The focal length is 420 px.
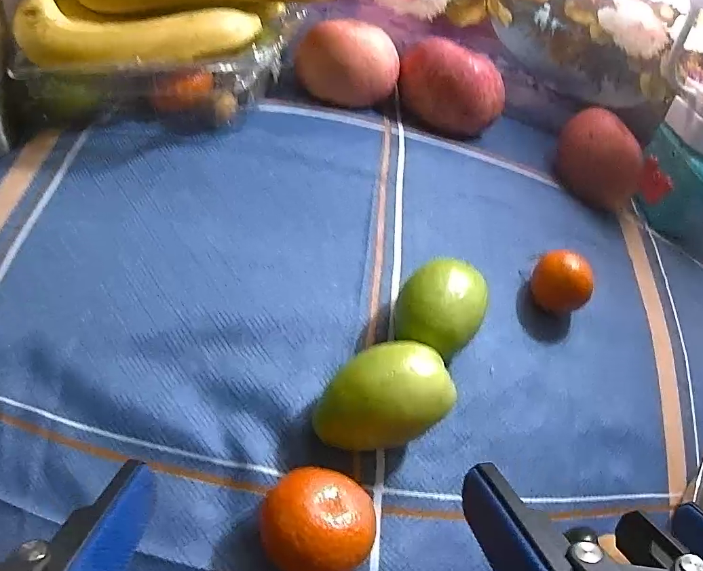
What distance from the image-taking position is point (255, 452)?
14.3 centimetres

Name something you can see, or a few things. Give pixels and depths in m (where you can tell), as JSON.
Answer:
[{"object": "orange", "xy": [318, 522], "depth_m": 0.109}, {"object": "counter", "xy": [127, 289], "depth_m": 0.167}, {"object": "clear tray", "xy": [134, 79]}]

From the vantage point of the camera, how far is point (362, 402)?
0.443 ft

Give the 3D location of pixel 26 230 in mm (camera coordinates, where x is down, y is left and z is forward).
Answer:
(-37, 171, 172)

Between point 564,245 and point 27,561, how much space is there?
0.298 metres

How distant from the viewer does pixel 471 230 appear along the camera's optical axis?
233 millimetres

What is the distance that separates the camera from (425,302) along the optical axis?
161 millimetres

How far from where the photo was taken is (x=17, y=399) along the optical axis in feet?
0.419

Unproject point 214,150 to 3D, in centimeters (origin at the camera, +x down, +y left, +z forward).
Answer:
(-8.1, 7.7, 22.6)

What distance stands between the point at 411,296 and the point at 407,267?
44mm

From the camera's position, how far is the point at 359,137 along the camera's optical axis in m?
0.257

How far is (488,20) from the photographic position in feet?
0.901

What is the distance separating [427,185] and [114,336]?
19.0 cm

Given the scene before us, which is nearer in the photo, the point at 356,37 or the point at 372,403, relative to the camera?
the point at 372,403

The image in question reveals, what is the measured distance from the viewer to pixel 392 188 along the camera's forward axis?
0.236 meters

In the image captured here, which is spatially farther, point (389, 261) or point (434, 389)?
point (389, 261)

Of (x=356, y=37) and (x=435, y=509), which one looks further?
(x=356, y=37)

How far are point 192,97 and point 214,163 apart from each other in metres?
0.049
